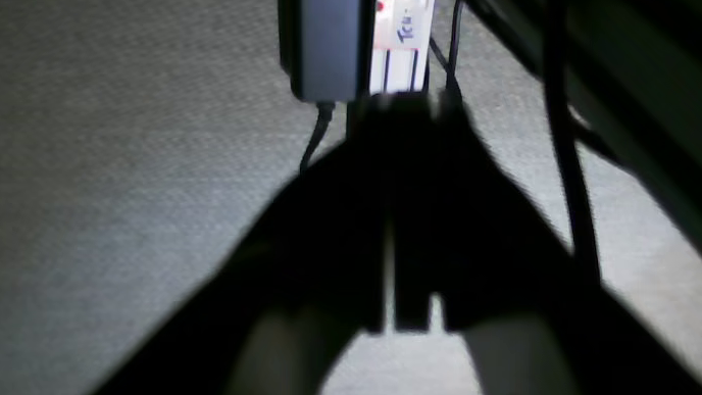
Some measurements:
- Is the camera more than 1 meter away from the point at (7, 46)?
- No
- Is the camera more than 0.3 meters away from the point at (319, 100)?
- Yes
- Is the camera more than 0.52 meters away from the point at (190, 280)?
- Yes
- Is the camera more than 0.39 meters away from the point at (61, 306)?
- Yes
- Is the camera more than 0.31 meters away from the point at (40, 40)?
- Yes
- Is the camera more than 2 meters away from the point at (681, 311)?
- No
